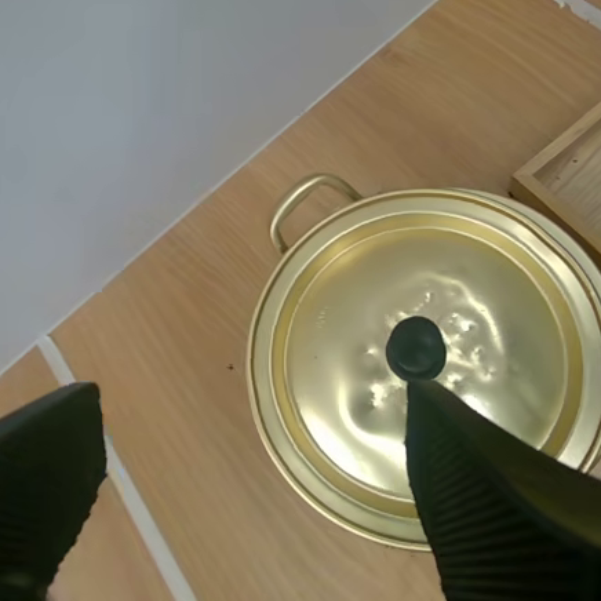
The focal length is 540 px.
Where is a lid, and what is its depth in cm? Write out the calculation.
Location: (466, 313)
Edge pixels: (263, 440), (600, 272)
Span in the image = sqrt((600 - 263)**2 + (440 - 272)**2) = 377 px
Actual span ~ 18.0 cm
Distance = focal length * actual span / span in the image = 540 * 18.0 / 377 = 25.8 cm
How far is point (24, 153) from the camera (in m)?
0.28
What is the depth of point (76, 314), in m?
0.41
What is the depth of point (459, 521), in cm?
8.5
